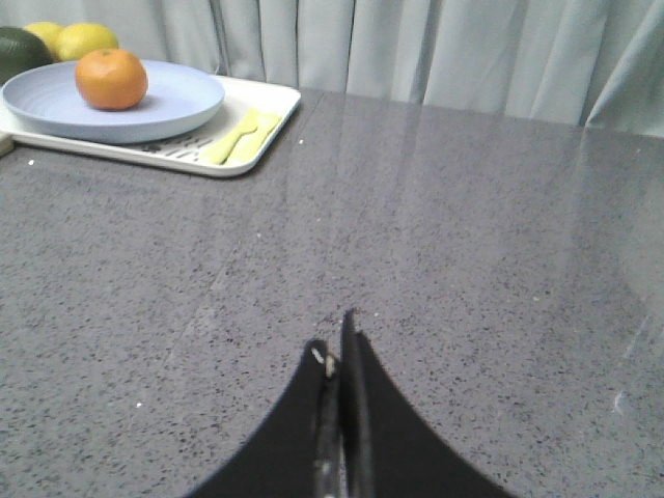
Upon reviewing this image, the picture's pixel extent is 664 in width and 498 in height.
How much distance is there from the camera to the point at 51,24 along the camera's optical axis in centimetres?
67.1

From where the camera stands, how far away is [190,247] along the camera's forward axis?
38.1 centimetres

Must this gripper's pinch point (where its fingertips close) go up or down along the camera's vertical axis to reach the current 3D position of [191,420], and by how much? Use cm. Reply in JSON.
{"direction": "down", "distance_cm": 6.0}

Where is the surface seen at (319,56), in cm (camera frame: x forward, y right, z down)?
(72.5, -1.4, -25.5)

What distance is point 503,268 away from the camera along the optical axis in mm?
398

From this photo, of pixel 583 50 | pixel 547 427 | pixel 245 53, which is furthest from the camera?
pixel 245 53

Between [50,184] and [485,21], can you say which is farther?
[485,21]

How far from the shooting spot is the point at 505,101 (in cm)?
72.2

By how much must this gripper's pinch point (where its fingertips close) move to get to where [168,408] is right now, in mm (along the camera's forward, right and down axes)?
(144, -84, 55)

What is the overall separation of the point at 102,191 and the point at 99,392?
222 mm

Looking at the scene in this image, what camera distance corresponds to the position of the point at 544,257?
41.7 centimetres

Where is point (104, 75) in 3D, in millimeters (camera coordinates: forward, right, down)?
(538, -234, -169)

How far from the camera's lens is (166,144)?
1.722ft

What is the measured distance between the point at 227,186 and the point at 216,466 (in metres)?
0.278

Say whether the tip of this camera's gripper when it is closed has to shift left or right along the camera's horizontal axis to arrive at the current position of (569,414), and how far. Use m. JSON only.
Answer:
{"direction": "right", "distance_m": 0.129}

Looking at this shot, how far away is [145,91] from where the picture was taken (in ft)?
1.917

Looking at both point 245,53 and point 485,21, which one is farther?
point 245,53

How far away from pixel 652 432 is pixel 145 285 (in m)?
0.311

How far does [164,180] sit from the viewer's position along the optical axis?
465mm

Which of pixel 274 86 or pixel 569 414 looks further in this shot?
pixel 274 86

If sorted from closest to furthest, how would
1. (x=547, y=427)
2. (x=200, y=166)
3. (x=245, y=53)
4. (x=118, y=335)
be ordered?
(x=547, y=427)
(x=118, y=335)
(x=200, y=166)
(x=245, y=53)

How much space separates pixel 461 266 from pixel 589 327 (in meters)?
0.096

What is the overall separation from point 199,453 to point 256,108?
1.578ft

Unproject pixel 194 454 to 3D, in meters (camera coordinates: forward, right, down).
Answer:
(0.240, -0.063, 0.102)

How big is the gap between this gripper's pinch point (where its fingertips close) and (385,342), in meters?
0.204

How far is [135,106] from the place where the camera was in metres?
0.603

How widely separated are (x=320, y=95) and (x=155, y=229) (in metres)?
0.400
